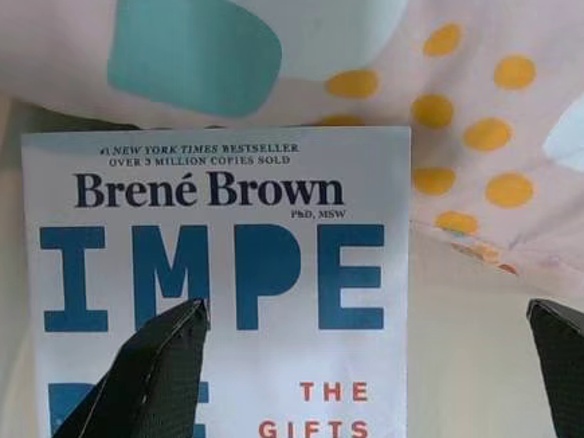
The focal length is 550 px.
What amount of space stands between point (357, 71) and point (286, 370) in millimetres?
99

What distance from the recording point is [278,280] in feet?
0.586

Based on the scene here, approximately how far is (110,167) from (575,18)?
14.6cm

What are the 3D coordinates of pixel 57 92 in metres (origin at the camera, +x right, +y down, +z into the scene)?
(-0.070, -0.038, 0.168)

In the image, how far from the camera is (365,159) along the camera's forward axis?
166mm

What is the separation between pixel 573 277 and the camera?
0.679ft

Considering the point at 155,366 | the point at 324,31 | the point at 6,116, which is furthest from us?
the point at 6,116

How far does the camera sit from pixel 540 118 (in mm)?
160

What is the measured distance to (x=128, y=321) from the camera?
0.192 metres

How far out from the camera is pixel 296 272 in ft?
0.583

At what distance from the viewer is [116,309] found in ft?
0.631

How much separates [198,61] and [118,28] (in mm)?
21

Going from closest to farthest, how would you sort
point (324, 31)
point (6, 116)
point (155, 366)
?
point (155, 366) < point (324, 31) < point (6, 116)

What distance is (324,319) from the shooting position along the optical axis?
0.179 metres

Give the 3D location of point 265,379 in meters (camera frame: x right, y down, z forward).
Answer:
(-0.009, 0.054, 0.184)

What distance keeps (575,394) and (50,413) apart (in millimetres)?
176

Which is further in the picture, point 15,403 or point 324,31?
point 15,403

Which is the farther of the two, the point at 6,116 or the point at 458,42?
the point at 6,116

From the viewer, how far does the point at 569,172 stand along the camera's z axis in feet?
0.557

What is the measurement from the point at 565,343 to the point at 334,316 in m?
0.093

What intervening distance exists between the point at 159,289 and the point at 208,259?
0.021m

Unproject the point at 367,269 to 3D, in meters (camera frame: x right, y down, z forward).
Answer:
(0.025, 0.016, 0.176)

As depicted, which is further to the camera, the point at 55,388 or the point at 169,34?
the point at 55,388
